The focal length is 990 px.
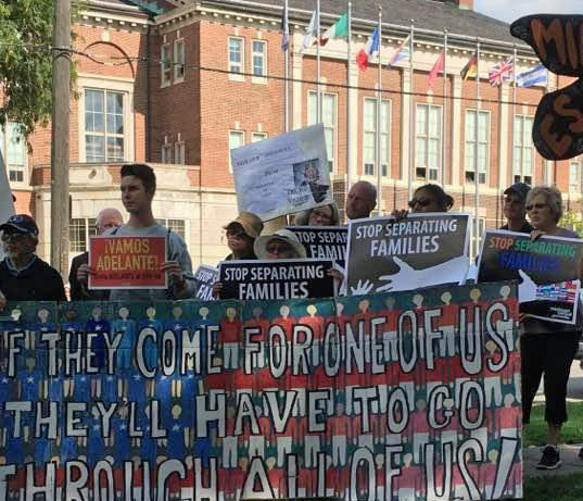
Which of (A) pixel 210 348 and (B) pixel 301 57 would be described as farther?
(B) pixel 301 57

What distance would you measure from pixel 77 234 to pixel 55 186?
19.5 meters

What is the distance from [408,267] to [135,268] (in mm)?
1645

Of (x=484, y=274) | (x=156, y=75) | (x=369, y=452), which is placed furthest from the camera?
(x=156, y=75)

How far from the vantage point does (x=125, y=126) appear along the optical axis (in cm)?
3643

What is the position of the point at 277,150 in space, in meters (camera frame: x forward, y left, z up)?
(7.85, 0.11, 0.79)

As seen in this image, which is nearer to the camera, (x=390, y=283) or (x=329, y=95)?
(x=390, y=283)

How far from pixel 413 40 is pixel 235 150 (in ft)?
107

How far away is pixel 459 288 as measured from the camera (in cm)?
553

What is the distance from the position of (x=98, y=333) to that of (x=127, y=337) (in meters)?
0.17

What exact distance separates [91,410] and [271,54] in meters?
32.6

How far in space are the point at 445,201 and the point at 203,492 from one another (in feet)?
8.27

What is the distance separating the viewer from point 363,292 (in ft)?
19.7

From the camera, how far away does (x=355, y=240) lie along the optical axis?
617 cm

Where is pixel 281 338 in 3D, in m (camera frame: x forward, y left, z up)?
(5.67, 0.06, -0.50)

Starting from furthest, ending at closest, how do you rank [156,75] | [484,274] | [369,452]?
[156,75], [484,274], [369,452]

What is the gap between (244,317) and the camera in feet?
18.6

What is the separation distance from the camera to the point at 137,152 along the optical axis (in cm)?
3675

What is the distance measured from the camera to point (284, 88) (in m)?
37.0

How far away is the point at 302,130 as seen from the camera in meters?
7.82

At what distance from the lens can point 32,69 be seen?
1785 centimetres

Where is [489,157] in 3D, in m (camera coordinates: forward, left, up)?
(43.32, -8.60, 4.06)

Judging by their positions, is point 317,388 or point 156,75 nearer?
point 317,388
